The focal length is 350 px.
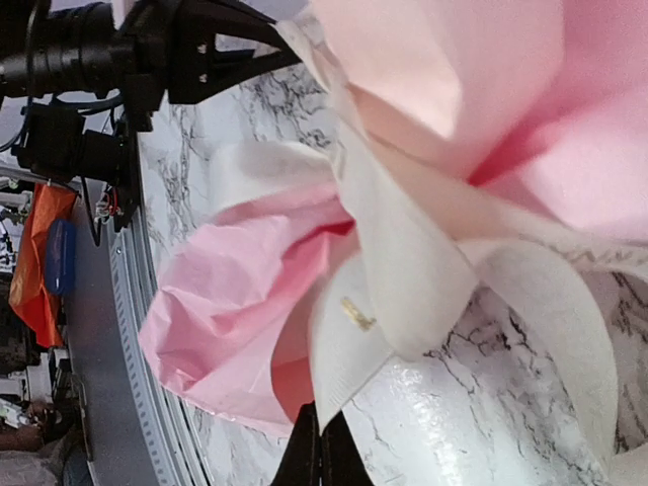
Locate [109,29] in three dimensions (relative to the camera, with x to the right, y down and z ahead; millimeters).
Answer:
(-115, -117, 147)

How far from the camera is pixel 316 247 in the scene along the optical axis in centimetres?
10.0

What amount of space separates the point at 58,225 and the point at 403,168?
760mm

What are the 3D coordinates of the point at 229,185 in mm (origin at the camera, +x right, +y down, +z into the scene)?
(-30, -19, 116)

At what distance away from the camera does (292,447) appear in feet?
0.228

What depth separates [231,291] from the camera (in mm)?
110

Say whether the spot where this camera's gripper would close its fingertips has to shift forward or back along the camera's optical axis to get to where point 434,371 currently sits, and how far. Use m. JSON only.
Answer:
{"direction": "forward", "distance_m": 0.037}

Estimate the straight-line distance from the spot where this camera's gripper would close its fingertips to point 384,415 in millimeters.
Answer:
62

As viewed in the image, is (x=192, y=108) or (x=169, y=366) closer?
(x=169, y=366)

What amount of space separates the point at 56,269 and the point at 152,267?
436 millimetres

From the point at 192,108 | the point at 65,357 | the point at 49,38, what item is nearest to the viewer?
the point at 49,38

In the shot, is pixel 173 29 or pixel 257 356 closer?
pixel 257 356

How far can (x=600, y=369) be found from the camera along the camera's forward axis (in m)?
0.080

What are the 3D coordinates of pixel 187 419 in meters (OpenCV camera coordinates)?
(-0.104, 0.146, 0.247)

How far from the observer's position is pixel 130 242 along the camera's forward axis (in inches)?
14.13

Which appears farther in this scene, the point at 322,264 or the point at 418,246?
the point at 322,264

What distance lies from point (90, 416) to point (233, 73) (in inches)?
23.32

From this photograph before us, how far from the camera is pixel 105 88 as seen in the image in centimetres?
17.3

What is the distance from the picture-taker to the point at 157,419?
0.929 ft

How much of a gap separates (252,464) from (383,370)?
120 millimetres

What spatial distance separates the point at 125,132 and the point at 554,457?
21.05 inches

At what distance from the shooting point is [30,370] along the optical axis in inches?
27.79

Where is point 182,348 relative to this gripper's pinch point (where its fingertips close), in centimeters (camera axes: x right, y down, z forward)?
(-5.0, -1.2, 2.4)

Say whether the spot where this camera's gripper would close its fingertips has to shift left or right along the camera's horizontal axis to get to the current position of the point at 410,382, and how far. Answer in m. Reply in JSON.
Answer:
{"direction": "right", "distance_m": 0.039}

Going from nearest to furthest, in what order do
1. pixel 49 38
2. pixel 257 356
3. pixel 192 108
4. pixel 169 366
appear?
pixel 257 356 < pixel 169 366 < pixel 49 38 < pixel 192 108

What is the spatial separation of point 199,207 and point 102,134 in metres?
0.239

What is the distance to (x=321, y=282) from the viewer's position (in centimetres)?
9.7
